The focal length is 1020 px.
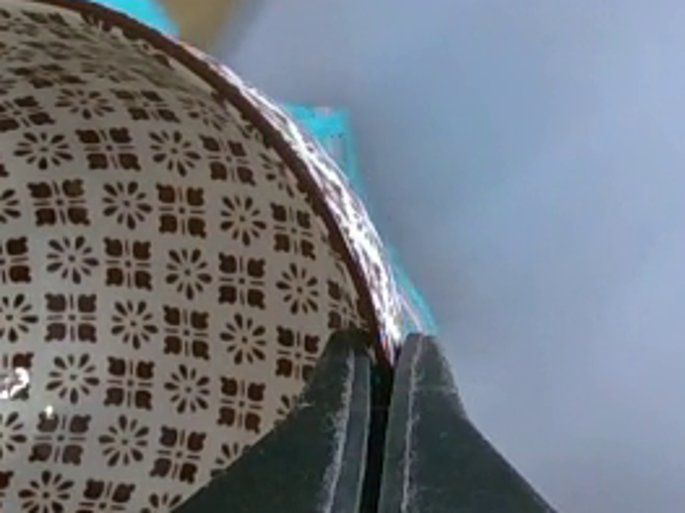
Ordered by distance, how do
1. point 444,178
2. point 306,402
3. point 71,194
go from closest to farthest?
point 306,402
point 71,194
point 444,178

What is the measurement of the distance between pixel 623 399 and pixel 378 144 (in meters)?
0.24

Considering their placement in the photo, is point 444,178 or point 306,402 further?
point 444,178

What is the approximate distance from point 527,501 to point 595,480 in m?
0.65

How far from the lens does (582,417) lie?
686 millimetres

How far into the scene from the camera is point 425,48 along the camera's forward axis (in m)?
0.61

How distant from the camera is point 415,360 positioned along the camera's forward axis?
0.434 ft

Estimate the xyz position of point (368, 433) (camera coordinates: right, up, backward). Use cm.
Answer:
(0.3, -1.9, -10.8)

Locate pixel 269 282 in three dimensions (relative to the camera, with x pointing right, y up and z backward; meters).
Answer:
(-0.012, -0.004, -0.176)

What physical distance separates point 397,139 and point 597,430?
0.24 metres

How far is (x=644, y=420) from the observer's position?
674 millimetres

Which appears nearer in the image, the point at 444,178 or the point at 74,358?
the point at 74,358

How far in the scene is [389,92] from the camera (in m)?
0.63

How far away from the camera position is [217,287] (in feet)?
0.59

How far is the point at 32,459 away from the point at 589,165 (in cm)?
48.4

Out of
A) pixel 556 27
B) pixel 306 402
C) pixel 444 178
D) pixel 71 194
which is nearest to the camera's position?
pixel 306 402

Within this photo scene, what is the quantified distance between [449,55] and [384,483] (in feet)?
1.78

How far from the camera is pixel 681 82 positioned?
1.897 ft

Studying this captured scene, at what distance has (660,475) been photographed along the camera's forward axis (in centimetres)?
68.7

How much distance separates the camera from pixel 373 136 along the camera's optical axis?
645mm

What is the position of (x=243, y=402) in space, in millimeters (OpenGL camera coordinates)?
(-17, -25, -181)

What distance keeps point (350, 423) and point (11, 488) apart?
0.321 feet
